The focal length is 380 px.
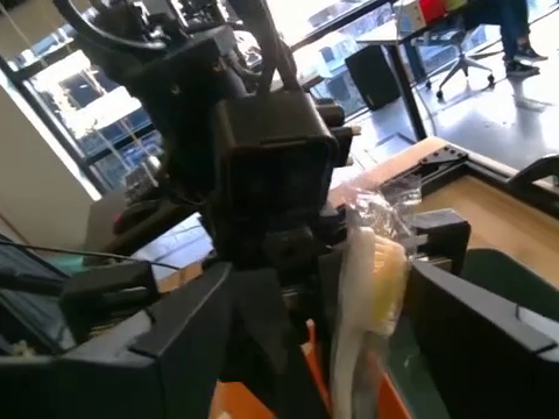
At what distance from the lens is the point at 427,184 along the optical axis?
58.8 centimetres

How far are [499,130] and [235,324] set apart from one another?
8.659ft

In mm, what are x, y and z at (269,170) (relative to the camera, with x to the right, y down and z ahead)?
(-4, -16, 155)

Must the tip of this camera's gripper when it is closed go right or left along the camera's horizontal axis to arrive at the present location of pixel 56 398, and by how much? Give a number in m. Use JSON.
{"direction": "left", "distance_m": 0.035}

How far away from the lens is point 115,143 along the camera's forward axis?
135.36 inches

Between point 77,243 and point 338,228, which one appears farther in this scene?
point 77,243

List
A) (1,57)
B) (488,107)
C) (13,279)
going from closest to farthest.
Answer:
1. (13,279)
2. (488,107)
3. (1,57)

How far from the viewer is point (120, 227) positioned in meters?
0.96

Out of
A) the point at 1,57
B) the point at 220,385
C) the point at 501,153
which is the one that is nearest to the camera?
the point at 220,385

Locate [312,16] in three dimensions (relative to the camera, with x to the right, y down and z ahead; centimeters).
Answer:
(28.7, -165.3, 322.4)

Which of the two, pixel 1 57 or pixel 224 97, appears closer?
pixel 224 97

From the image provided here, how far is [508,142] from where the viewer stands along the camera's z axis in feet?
7.11

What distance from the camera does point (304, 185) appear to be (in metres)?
0.17

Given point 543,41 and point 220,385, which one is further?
point 543,41

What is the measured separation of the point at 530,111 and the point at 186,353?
2852 millimetres

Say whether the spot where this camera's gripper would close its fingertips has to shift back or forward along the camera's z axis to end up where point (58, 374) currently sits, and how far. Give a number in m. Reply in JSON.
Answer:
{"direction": "back", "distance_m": 0.072}

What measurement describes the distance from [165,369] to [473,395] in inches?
2.32

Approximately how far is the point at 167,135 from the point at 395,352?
11.75 inches

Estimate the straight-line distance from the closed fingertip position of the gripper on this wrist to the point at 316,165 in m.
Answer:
0.06

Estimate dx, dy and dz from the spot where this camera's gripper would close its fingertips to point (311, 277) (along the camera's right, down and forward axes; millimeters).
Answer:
(1, 12, 63)

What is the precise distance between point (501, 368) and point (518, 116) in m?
2.78

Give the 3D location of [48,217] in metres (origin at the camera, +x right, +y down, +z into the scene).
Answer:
(-2.055, 0.067, 3.397)

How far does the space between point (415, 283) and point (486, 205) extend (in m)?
0.48

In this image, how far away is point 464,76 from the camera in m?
3.21

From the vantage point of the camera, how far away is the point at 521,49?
283.9 cm

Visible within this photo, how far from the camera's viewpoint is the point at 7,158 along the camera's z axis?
318.1 centimetres

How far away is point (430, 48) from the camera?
328.3 centimetres
